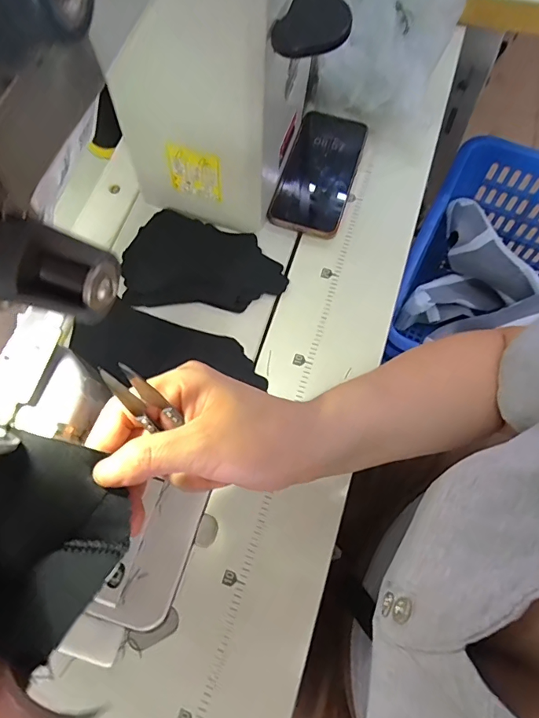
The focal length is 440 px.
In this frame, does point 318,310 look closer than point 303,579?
No

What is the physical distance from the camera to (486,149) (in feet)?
2.38

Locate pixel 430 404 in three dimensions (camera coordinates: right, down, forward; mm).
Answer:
(107, 30, 292)

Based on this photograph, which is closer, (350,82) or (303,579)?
(303,579)

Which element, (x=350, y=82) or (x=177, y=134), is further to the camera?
(x=350, y=82)

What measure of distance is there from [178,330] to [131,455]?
0.23 m

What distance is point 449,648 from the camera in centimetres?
18.5

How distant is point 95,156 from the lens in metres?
0.53

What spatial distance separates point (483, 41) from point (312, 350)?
74.4cm

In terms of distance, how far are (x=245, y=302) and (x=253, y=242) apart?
0.07m

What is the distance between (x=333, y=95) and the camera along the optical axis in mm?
498

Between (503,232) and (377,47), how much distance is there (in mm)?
544

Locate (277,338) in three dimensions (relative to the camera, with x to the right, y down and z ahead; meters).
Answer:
(0.008, -0.020, 0.430)

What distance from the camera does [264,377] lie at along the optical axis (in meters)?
0.42

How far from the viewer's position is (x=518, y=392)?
302mm

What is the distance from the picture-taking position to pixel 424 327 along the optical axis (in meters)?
0.91

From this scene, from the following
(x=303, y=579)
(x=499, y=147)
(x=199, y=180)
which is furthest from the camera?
(x=499, y=147)

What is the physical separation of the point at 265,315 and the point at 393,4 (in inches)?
13.10

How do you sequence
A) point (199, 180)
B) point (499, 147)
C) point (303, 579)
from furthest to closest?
1. point (499, 147)
2. point (199, 180)
3. point (303, 579)

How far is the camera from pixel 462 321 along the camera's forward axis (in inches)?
34.91

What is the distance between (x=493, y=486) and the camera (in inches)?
8.99

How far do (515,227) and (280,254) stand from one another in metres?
0.61

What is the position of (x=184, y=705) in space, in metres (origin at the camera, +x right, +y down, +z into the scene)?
(-0.065, 0.263, 0.333)
